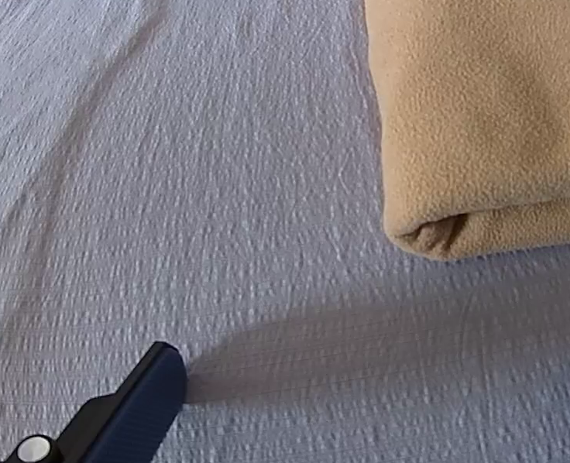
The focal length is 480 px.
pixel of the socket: No socket in view
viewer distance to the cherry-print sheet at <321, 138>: Not found
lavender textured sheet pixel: <156, 145>
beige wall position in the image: Not in this picture
